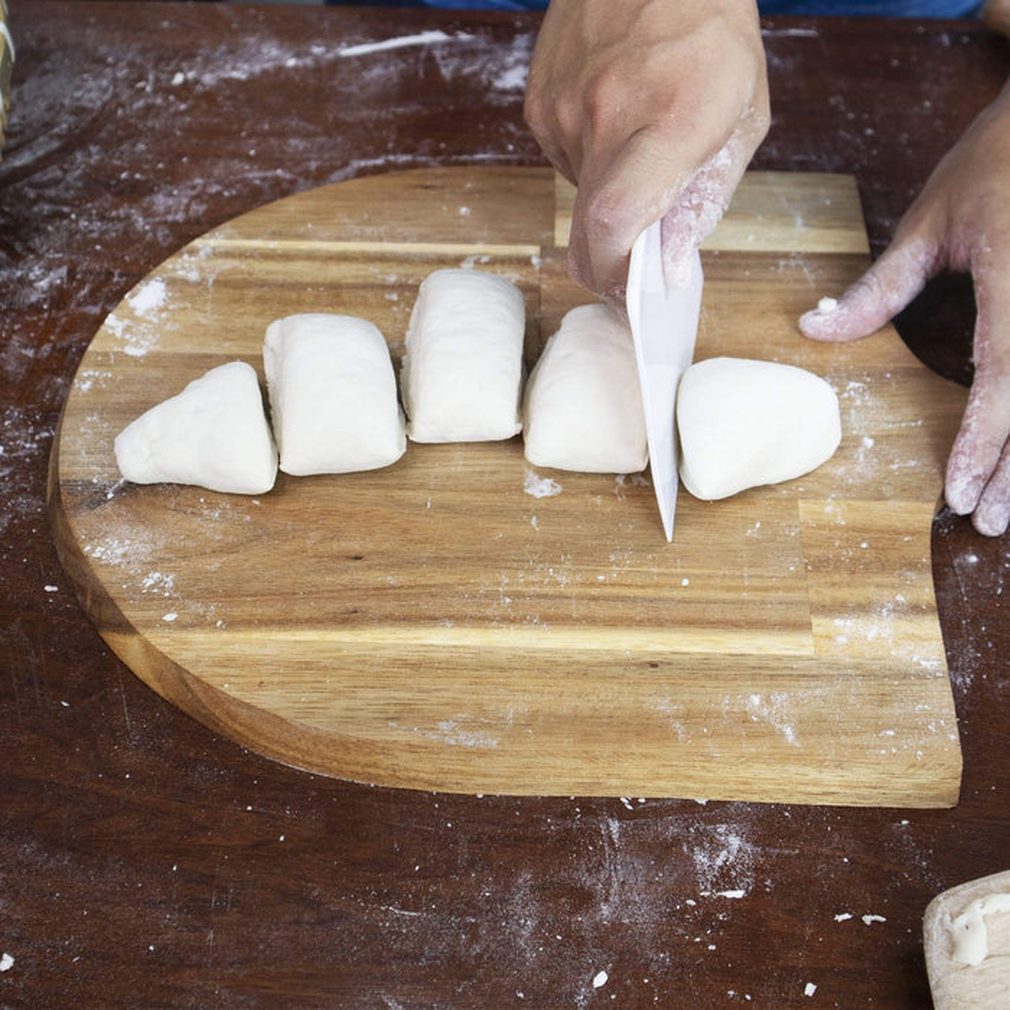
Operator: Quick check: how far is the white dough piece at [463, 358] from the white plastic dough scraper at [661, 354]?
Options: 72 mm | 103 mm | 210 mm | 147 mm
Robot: 72 mm
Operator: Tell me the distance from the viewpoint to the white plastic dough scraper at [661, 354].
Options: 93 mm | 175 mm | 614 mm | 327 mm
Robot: 614 mm
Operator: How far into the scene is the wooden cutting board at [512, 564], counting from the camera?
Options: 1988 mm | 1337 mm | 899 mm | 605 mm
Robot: 605 mm
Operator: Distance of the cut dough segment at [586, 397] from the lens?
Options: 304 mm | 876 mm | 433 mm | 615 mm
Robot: 615 mm
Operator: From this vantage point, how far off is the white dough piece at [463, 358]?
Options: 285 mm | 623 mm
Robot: 623 mm
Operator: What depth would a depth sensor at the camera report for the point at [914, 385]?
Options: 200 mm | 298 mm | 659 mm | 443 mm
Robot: 659 mm
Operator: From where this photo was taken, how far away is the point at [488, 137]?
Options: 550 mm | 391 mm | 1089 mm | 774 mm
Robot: 774 mm
